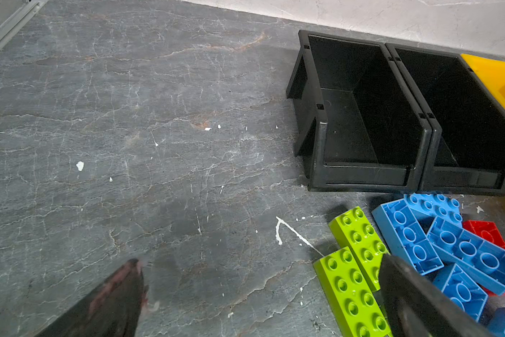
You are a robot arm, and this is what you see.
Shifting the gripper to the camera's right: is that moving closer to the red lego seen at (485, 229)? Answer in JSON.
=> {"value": "yes"}
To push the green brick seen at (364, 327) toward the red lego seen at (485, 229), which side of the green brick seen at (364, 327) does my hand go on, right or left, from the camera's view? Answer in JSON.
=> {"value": "left"}
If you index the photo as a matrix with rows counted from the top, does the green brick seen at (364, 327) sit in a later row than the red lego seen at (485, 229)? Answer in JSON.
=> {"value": "yes"}
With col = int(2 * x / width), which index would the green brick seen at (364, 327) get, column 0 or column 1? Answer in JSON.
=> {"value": "column 1"}
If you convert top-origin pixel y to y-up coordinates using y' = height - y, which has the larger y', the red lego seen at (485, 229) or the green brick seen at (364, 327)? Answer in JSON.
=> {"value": "the red lego"}
